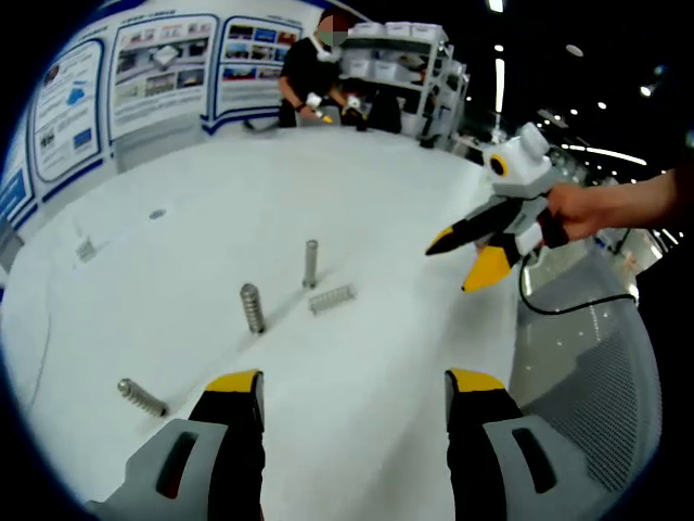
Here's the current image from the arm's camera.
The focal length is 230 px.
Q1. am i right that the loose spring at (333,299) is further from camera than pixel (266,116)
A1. No

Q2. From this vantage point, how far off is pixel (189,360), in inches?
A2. About 6.2 inches

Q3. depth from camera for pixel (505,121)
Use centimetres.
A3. About 389.6 centimetres

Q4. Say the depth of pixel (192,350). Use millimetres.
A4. About 167 millimetres

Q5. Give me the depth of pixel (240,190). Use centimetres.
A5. About 41.3 centimetres

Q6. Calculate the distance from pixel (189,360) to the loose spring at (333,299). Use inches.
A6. About 6.3 inches

